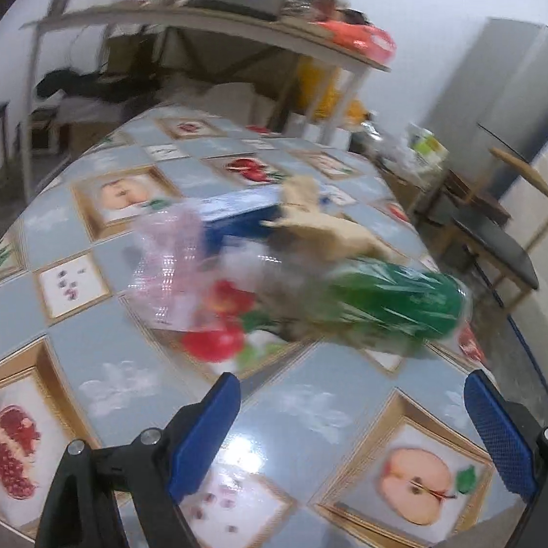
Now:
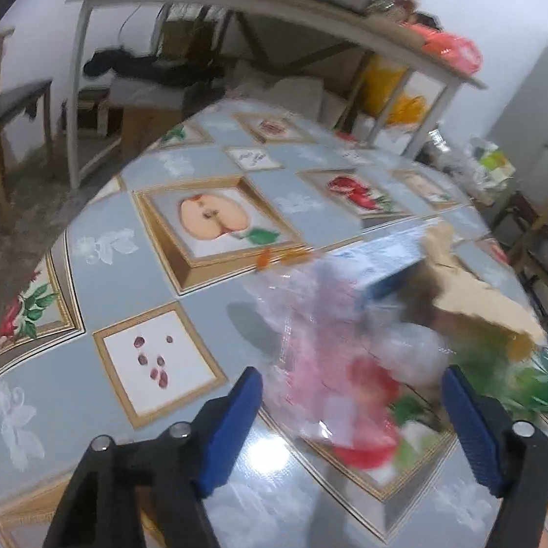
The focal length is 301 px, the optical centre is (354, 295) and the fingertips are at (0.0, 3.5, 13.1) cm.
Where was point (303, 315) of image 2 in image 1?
[163, 239]
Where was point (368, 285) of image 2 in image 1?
[217, 219]
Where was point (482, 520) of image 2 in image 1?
[338, 430]
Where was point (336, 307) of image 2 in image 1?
[187, 234]
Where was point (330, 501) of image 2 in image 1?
[174, 383]
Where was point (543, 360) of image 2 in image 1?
[392, 272]
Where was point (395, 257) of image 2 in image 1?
[250, 202]
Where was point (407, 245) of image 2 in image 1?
[266, 194]
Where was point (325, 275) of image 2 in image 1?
[183, 214]
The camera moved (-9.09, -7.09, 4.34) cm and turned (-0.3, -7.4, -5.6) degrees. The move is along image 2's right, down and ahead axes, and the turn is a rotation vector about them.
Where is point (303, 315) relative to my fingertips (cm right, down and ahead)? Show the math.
Match in image 1: (163, 239)
Lens distortion: too large to triangulate
Depth ≈ 17.6 cm
Right of the camera = (x − centre x) × depth / focal length = (303 − 354) × 17.6 / 301 = -3.0 cm
Down from the camera = (y − centre y) × depth / focal length = (315 − 295) × 17.6 / 301 = 1.2 cm
Offset = (right, down, depth) − fingertips = (-3.0, 1.2, 17.6) − (0.0, 3.5, 13.1) = (-3.0, -2.3, 4.5) cm
Between the fingers? no
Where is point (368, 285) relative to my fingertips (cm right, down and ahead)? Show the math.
Match in image 1: (217, 219)
Lens distortion: too large to triangulate
Depth ≈ 20.7 cm
Right of the camera = (x − centre x) × depth / focal length = (368 − 354) × 20.7 / 301 = 1.0 cm
Down from the camera = (y − centre y) × depth / focal length = (285 − 295) × 20.7 / 301 = -0.7 cm
Offset = (right, down, depth) − fingertips = (1.0, -0.7, 20.7) − (0.0, 3.5, 13.1) = (1.0, -4.2, 7.6) cm
Between the fingers? no
